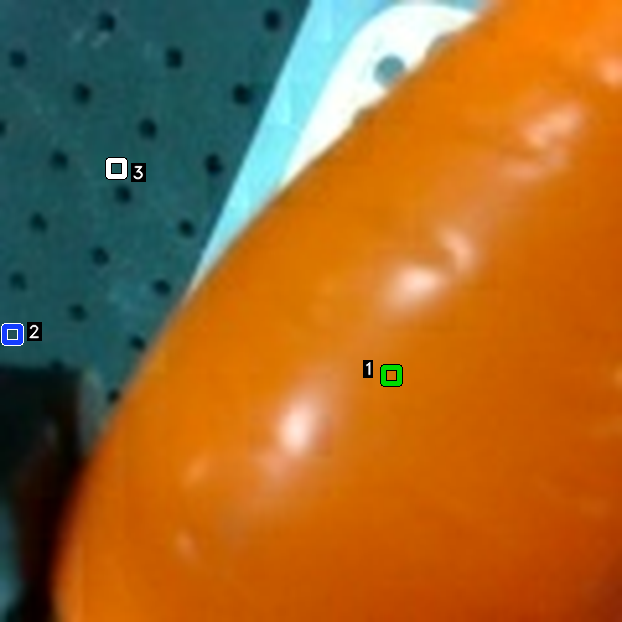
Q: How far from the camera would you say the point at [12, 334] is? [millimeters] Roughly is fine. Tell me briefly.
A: About 331 mm from the camera.
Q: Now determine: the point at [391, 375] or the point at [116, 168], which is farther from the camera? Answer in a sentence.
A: The point at [116, 168] is further.
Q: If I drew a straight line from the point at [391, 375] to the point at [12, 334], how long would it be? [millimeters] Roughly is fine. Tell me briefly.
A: Approximately 319 mm.
